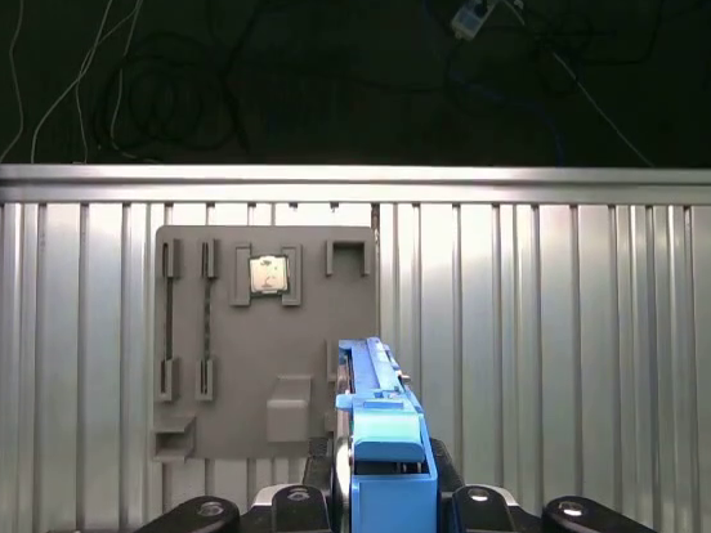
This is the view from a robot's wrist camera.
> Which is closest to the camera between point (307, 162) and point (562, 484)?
point (562, 484)
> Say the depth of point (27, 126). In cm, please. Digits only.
130.2
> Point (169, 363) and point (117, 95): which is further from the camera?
point (117, 95)
